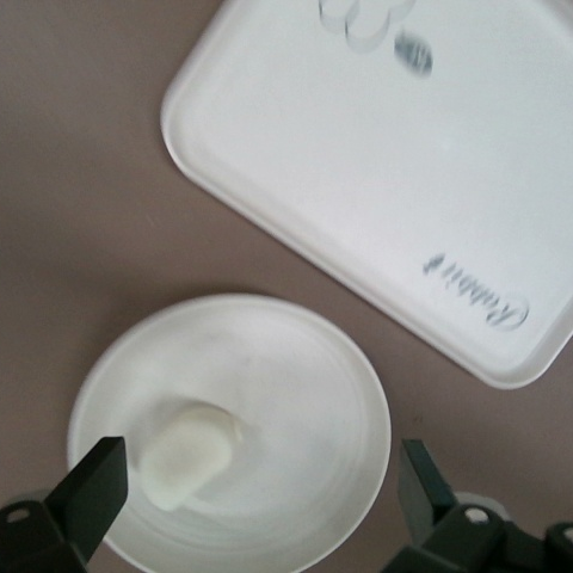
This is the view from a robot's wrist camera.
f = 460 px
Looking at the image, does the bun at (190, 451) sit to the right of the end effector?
no
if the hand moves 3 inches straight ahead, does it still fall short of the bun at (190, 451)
yes
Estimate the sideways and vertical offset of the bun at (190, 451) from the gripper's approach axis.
2.1 inches to the left; 2.0 inches down
